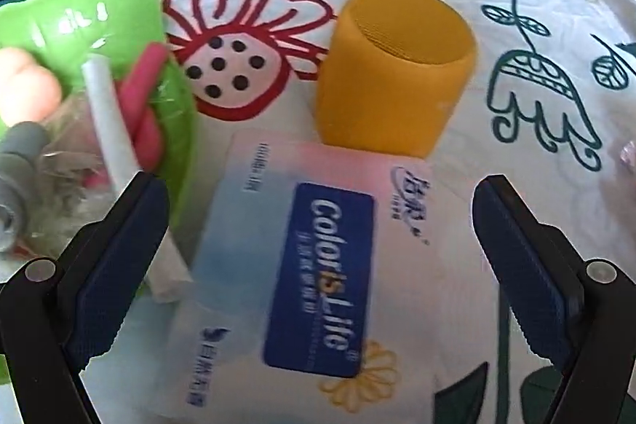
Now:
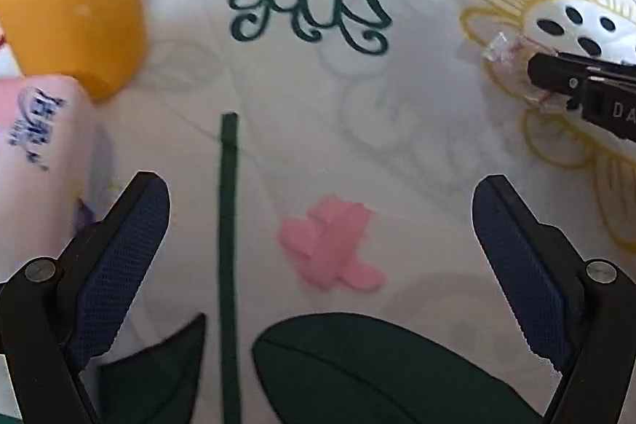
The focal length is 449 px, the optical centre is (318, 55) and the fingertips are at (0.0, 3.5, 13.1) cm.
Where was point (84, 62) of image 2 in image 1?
[411, 144]
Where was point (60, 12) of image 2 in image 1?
[417, 101]
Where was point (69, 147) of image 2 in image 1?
[436, 225]
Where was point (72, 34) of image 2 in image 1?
[422, 121]
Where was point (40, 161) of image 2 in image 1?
[421, 236]
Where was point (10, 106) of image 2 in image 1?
[384, 181]
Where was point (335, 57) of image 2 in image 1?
[568, 168]
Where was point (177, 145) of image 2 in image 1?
[463, 224]
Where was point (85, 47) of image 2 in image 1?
[422, 133]
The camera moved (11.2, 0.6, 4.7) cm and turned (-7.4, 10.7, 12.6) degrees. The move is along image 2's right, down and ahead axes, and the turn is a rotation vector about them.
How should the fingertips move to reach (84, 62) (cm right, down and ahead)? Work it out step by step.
Match in image 1: (411, 144)
Lens distortion: too large to triangulate
Estimated depth ~ 17.6 cm
Right of the camera ~ -10.2 cm
Down from the camera ~ 0.3 cm
Offset = (right, down, depth) - fingertips = (-10.2, 0.3, 17.6) - (0.0, 3.5, 13.1) = (-10.2, -3.2, 4.5) cm
Between the fingers? no
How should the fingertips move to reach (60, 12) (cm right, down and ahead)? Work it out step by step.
Match in image 1: (417, 101)
Lens distortion: too large to triangulate
Estimated depth ~ 15.4 cm
Right of the camera ~ -10.1 cm
Down from the camera ~ -1.7 cm
Offset = (right, down, depth) - fingertips = (-10.1, -1.7, 15.4) - (0.0, 3.5, 13.1) = (-10.1, -5.2, 2.3) cm
Between the fingers? no
